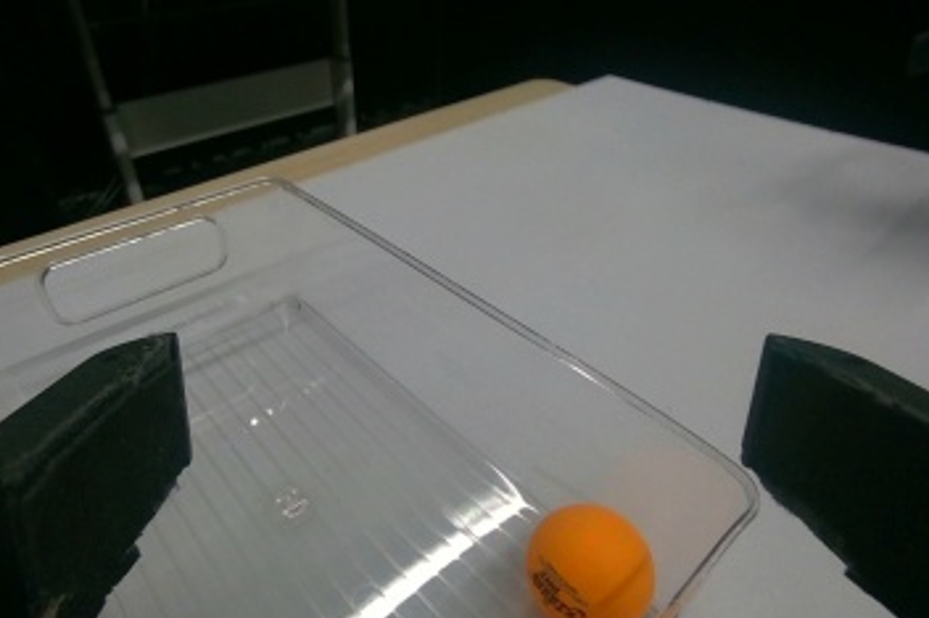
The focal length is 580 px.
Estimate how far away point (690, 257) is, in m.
0.385
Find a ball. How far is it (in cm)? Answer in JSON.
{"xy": [589, 563], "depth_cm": 17.0}
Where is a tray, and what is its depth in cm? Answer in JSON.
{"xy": [370, 278], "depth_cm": 36.5}
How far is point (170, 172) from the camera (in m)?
2.053
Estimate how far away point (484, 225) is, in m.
0.418
